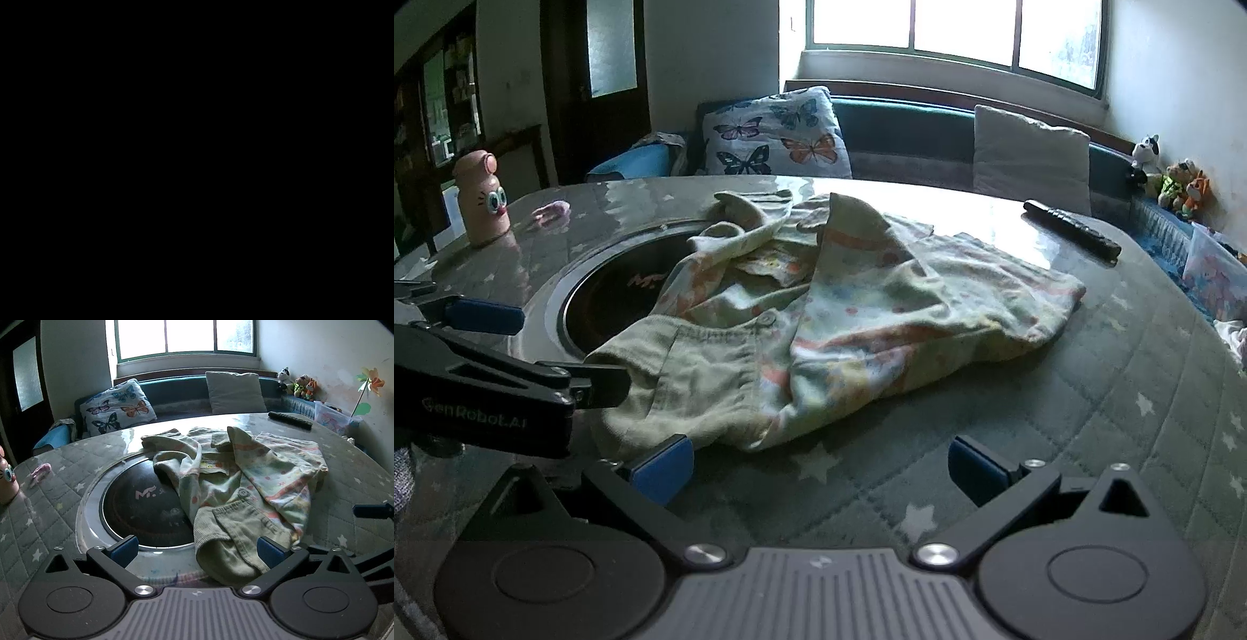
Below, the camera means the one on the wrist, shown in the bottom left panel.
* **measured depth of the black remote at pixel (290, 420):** 552 millimeters
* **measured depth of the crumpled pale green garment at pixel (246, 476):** 294 millimeters
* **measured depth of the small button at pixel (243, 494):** 256 millimeters
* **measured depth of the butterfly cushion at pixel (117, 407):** 1391 millimeters
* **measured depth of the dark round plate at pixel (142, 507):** 266 millimeters
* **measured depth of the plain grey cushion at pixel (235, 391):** 1690 millimeters
